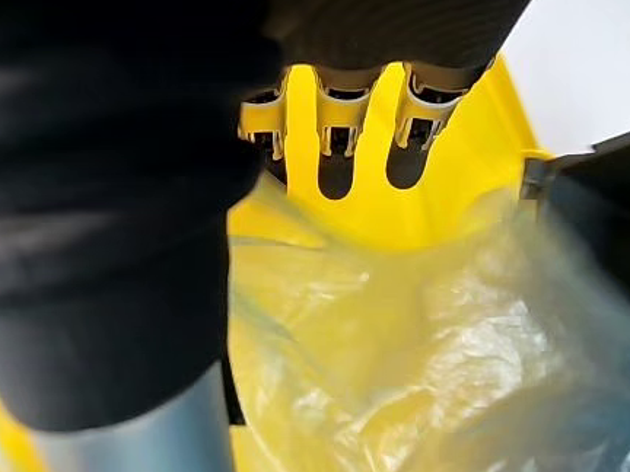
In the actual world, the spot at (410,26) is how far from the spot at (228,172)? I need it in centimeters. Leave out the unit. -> 4.2
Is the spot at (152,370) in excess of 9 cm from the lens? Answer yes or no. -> No.
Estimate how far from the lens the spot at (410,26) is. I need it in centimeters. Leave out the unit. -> 7.4
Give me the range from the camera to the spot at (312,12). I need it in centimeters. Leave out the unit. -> 6.8
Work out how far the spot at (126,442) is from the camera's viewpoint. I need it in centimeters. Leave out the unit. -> 6.2
